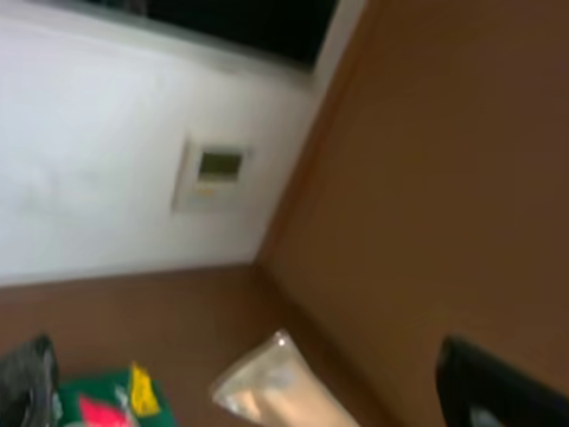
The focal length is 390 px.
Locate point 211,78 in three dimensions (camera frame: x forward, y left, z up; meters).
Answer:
(0.562, 0.109, 0.200)

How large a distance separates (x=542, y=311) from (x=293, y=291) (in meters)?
0.415

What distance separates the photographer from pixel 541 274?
0.465 m

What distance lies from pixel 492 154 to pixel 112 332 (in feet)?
1.859

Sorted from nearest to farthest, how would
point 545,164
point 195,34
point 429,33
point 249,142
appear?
point 545,164
point 195,34
point 429,33
point 249,142

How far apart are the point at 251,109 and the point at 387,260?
12.72 inches

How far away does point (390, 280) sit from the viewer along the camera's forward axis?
61.0 centimetres

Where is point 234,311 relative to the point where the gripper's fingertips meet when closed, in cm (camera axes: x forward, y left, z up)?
(58.0, 8.1, -13.8)

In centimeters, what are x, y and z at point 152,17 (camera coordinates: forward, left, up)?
(47.5, 17.0, 25.2)

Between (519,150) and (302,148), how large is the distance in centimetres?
36.4

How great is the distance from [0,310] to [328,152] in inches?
22.74

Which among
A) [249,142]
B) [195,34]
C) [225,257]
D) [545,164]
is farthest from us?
[225,257]

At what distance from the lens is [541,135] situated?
468mm

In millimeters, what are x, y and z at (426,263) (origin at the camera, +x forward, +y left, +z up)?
(569, -199, -71)

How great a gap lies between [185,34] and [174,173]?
0.688 feet

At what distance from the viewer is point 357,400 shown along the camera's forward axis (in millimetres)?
593

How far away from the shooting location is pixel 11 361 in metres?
0.072

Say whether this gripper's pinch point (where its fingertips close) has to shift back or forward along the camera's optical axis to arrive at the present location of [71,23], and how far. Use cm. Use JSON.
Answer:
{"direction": "forward", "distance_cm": 32.9}

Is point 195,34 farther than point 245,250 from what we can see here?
No

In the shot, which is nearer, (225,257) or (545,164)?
(545,164)

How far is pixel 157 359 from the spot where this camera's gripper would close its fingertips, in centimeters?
49.2

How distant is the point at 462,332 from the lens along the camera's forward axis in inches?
20.75

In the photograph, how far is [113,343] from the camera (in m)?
0.520

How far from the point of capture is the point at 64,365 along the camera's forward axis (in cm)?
46.3

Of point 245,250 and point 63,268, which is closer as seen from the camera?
point 63,268

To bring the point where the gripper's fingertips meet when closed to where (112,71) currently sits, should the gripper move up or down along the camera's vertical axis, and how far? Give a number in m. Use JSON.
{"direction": "up", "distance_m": 0.218}

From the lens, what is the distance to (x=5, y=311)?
50.0 cm
